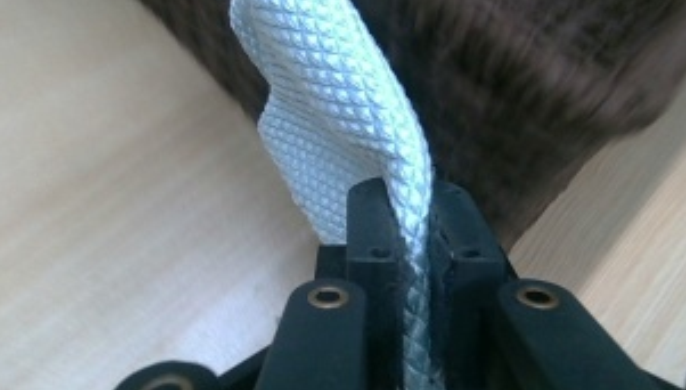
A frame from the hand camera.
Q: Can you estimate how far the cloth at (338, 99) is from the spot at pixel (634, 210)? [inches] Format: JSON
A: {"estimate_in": 7.1}
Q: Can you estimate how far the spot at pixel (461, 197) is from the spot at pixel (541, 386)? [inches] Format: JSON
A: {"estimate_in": 1.8}
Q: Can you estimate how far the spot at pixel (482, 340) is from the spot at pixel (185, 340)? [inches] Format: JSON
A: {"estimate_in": 5.1}
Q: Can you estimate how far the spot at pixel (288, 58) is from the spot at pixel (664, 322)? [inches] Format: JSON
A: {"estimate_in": 7.3}
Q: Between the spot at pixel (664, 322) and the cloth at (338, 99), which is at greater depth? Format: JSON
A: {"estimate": "spot at pixel (664, 322)"}
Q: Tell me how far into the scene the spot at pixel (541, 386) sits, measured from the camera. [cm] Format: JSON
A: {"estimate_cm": 5.8}
